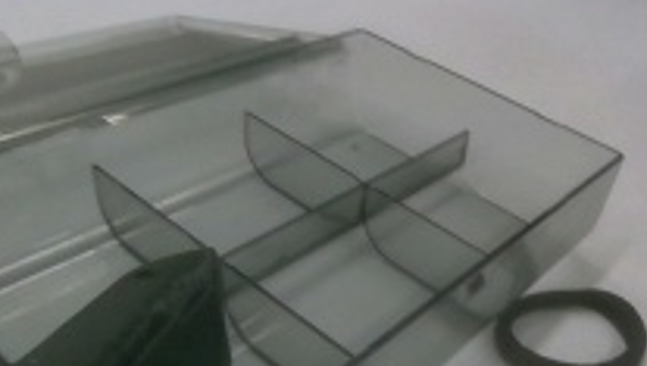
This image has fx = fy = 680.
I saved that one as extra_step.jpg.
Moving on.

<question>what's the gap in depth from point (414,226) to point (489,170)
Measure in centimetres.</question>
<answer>4.7</answer>
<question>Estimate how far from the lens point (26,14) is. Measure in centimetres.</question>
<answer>37.5</answer>
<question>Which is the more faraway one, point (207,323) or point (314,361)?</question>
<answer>point (314,361)</answer>
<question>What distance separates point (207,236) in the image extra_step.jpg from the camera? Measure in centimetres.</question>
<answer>23.5</answer>
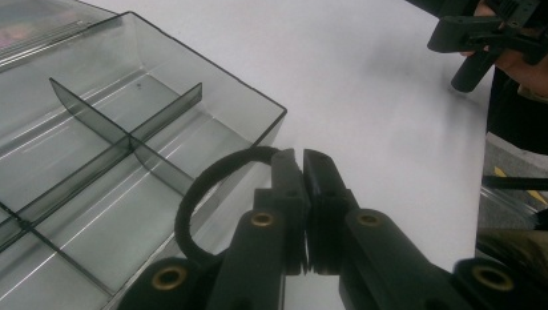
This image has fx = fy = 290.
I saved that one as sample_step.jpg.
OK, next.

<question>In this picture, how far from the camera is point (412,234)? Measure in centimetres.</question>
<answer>19.8</answer>
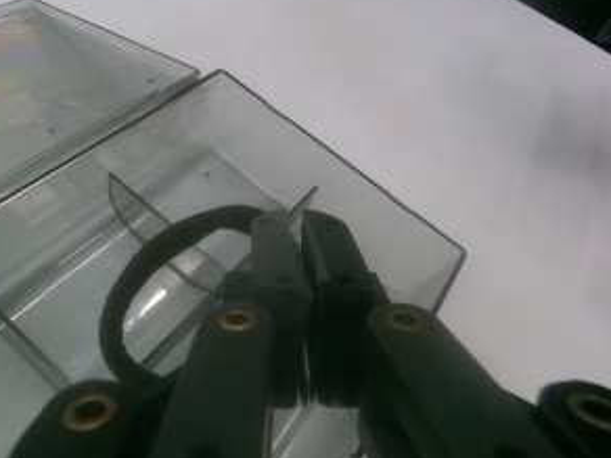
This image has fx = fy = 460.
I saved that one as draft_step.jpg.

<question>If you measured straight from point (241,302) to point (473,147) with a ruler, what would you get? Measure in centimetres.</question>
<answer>25.5</answer>
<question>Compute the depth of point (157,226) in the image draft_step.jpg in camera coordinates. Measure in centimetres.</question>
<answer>16.3</answer>
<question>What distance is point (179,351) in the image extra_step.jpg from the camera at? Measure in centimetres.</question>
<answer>7.7</answer>
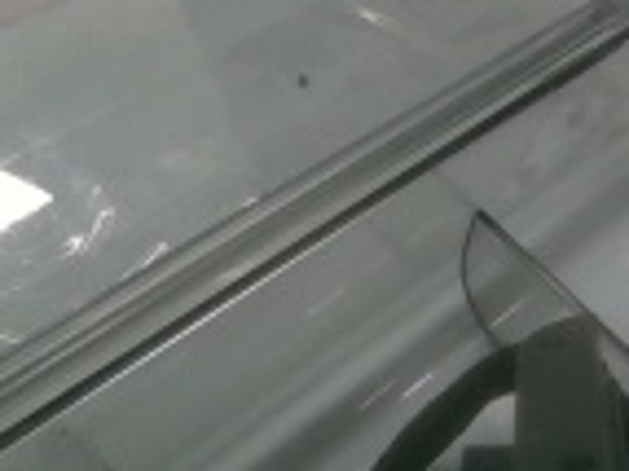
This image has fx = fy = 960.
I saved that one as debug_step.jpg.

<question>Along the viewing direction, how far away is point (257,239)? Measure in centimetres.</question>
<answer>10.6</answer>
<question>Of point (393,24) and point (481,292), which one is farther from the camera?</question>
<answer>point (393,24)</answer>
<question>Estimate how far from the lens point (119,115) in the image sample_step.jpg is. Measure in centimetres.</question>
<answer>18.9</answer>
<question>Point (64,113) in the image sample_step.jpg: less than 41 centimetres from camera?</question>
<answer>yes</answer>
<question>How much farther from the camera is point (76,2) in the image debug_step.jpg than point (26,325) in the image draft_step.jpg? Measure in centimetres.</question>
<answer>3.8</answer>
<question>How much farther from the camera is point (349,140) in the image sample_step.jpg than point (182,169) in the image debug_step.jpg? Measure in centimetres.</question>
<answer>7.1</answer>
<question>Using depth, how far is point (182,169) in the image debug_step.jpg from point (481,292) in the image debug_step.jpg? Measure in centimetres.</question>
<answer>5.3</answer>
